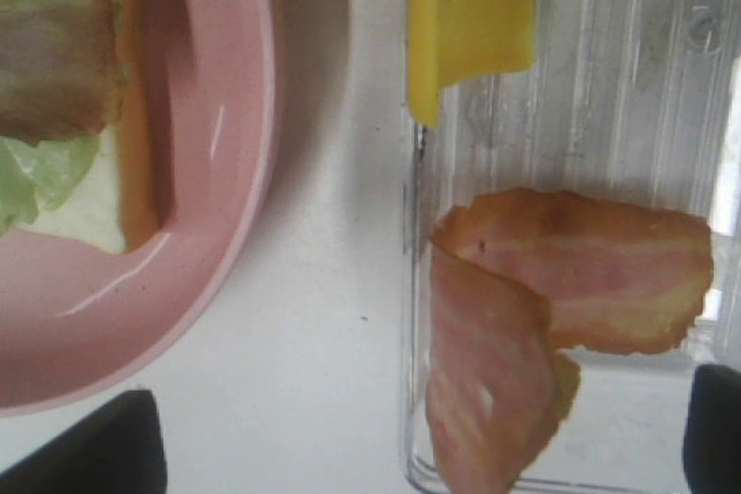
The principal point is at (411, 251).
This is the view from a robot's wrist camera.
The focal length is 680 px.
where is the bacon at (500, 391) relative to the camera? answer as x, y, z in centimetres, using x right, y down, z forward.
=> [1.6, 2.6, 12.4]
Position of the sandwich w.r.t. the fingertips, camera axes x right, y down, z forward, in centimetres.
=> [-8.2, -5.3, 4.2]
